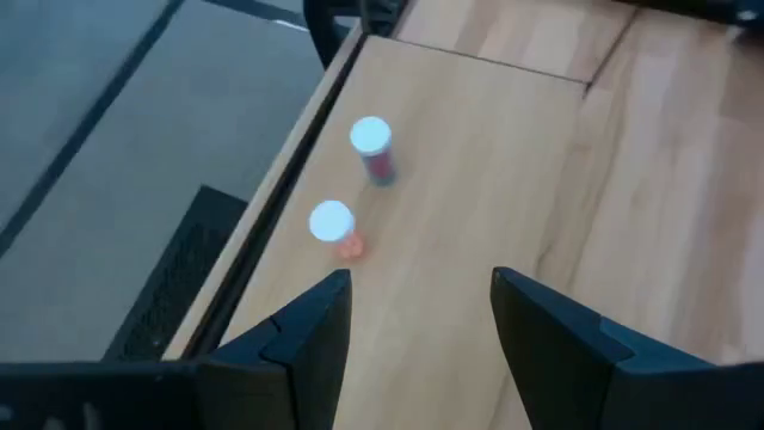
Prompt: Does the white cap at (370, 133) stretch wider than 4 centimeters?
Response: no

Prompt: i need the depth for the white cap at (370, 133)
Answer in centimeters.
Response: It's about 25.7 centimeters away.

